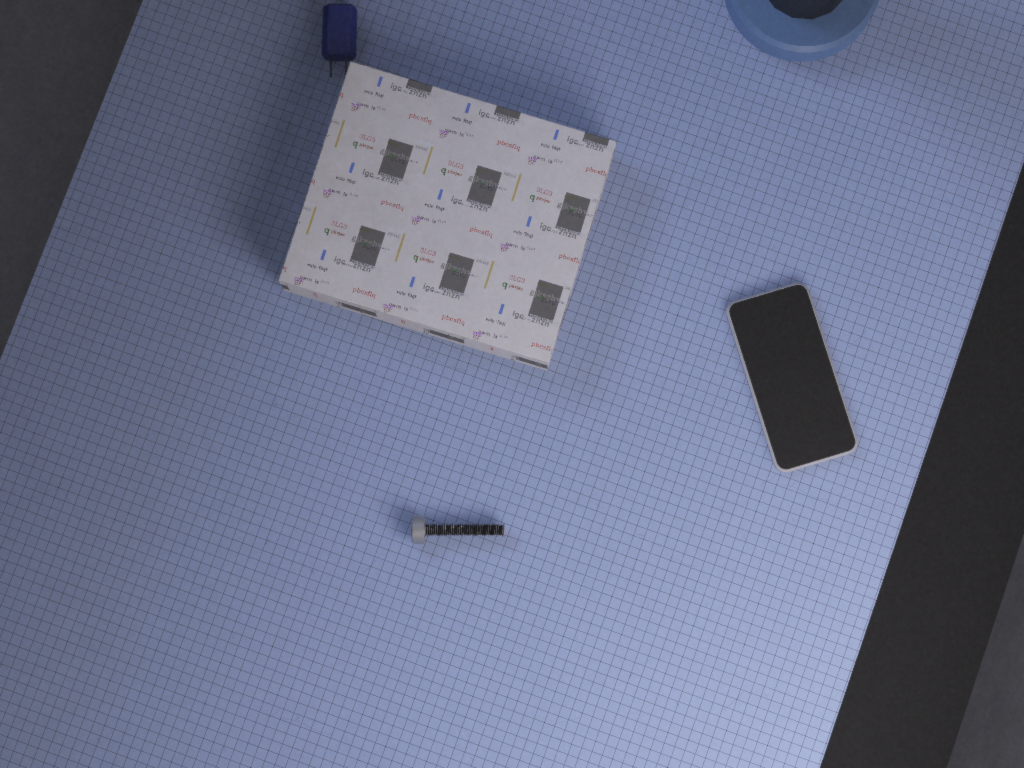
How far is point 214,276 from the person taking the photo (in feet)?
5.720

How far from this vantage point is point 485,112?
5.614 feet

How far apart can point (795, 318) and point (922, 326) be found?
4.16 inches

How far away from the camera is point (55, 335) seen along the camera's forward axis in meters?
1.737

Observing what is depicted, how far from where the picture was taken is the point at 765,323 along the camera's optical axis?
5.677 feet

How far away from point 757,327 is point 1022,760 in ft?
2.509

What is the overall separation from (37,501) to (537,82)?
53.6 cm

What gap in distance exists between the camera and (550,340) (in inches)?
66.41

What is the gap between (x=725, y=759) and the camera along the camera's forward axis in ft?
5.552

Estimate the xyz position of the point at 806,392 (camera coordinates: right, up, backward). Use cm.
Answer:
(24.0, -0.7, -172.3)

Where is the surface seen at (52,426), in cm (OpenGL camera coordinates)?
(-37.5, -3.5, -172.7)

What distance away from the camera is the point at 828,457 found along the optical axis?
5.630ft

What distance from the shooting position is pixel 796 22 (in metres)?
1.736

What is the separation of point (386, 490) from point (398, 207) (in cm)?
22.9
